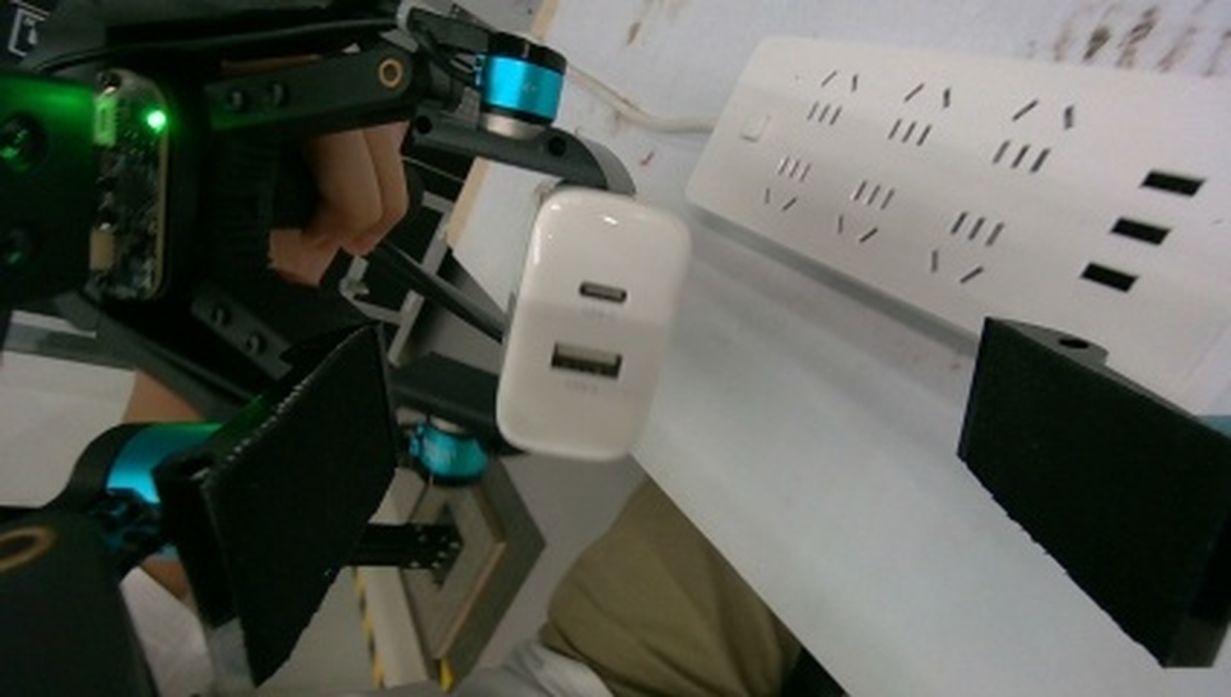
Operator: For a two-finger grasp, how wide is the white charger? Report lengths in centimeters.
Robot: 2.9
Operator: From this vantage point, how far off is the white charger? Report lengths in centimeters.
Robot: 11.3
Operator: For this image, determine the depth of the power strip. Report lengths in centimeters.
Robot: 20.2
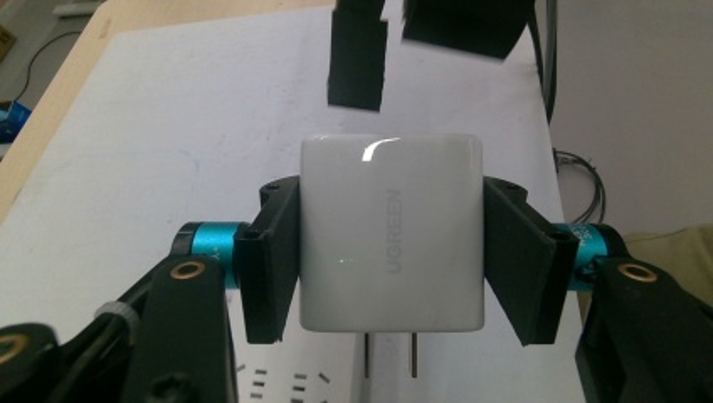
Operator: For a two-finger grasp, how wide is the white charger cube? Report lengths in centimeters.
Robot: 4.7
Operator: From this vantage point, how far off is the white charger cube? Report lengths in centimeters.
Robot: 9.5
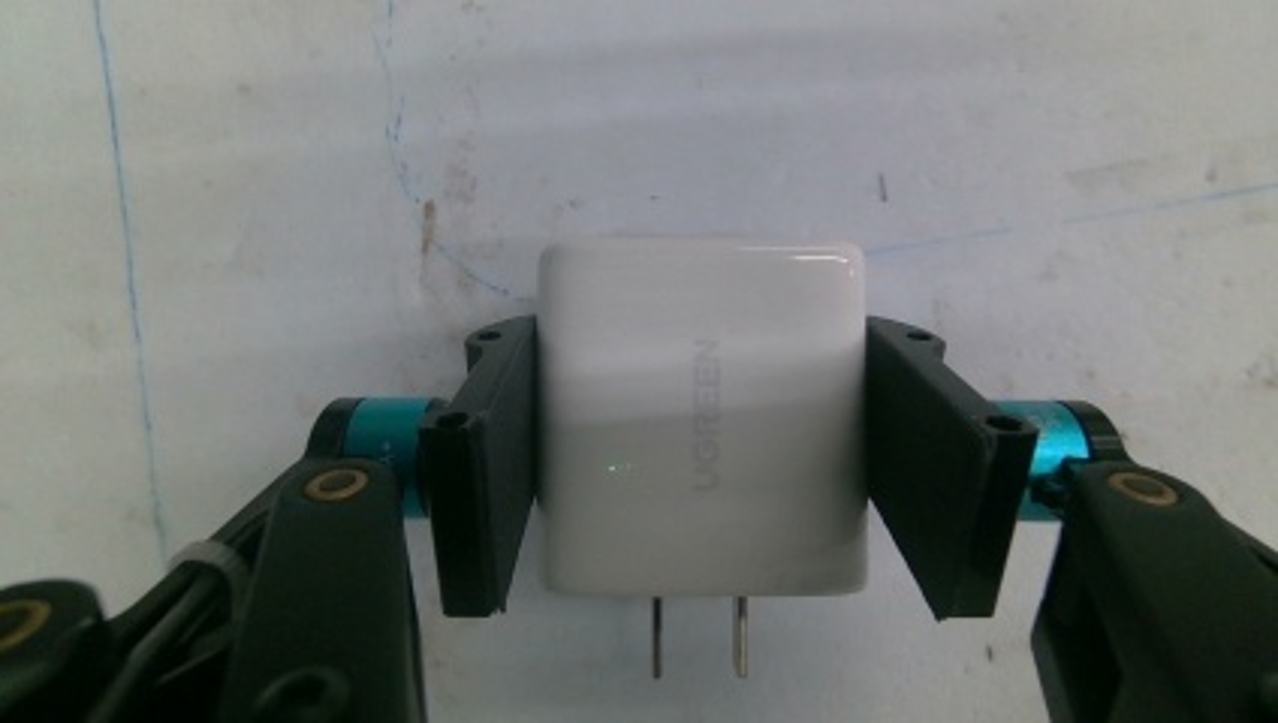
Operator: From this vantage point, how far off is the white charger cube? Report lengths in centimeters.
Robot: 9.2
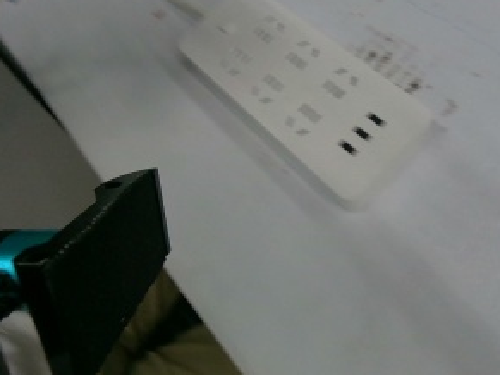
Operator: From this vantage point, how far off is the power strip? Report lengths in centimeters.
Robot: 26.5
